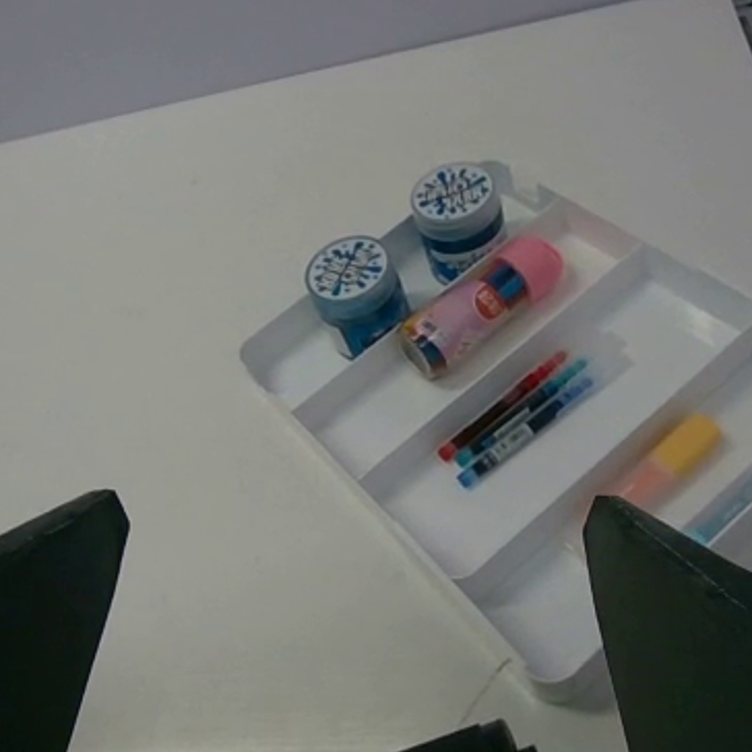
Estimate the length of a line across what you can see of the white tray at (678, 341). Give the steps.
Real size: about 27.0 cm
Edge pixels: (405, 542), (666, 257)
Size in pixels = sqrt((666 - 405)^2 + (542 - 257)^2) = 386 px
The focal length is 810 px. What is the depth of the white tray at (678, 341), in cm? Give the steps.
Distance from the camera = focal length * real size / size in pixels = 810 * 27.0 / 386 = 56.7 cm
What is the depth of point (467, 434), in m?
0.543
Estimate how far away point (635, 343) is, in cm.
55.5
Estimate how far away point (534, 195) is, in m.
0.654
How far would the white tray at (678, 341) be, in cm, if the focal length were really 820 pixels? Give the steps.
Distance from the camera = focal length * real size / size in pixels = 820 * 27.0 / 386 = 57.4 cm
